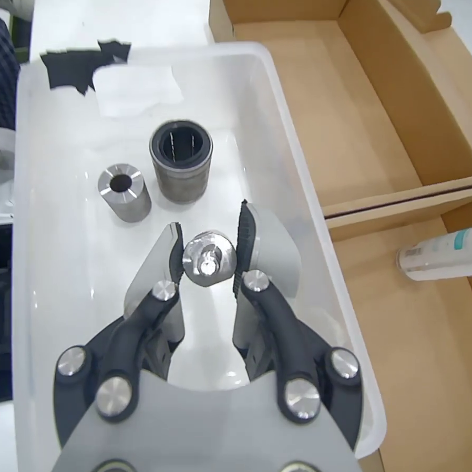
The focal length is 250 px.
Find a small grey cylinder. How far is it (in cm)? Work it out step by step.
Location: (124, 193)
Opposite edges: (109, 206), (143, 178)
Size in pixels = sqrt((143 - 109)**2 + (206 - 178)**2) = 44 px
Real size ~ 3.7 cm
Depth = focal length * real size / size in pixels = 250 * 3.7 / 44 = 21.0 cm
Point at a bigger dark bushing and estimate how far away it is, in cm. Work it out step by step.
Location: (181, 168)
Opposite edges: (154, 168), (212, 153)
Size in pixels = sqrt((212 - 154)**2 + (168 - 153)**2) = 60 px
Real size ~ 4.8 cm
Depth = focal length * real size / size in pixels = 250 * 4.8 / 60 = 20.0 cm
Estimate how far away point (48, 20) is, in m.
0.328
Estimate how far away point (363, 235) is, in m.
0.269
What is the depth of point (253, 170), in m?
0.270
